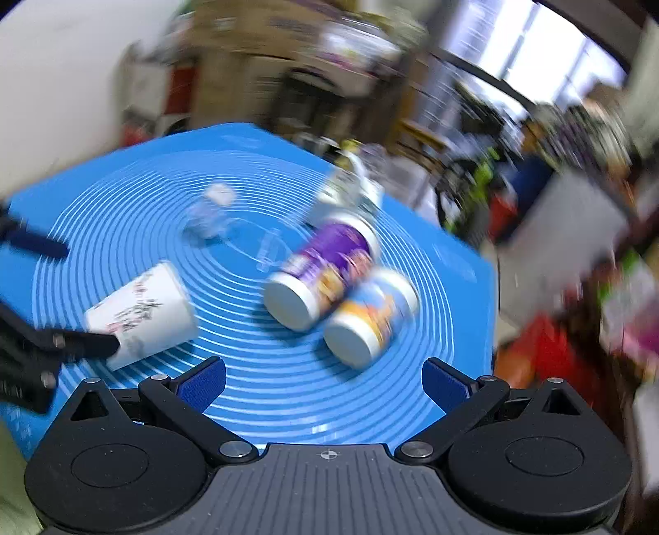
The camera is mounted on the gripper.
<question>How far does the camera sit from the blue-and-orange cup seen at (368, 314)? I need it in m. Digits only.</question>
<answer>0.256</answer>
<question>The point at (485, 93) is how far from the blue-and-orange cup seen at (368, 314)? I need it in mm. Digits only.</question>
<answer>2867</answer>
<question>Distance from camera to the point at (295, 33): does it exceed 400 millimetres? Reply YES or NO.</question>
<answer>YES</answer>
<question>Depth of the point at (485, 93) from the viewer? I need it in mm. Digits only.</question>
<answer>2077</answer>
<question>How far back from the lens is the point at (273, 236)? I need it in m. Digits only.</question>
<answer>0.370</answer>
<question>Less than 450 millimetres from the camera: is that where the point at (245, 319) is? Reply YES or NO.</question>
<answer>YES</answer>
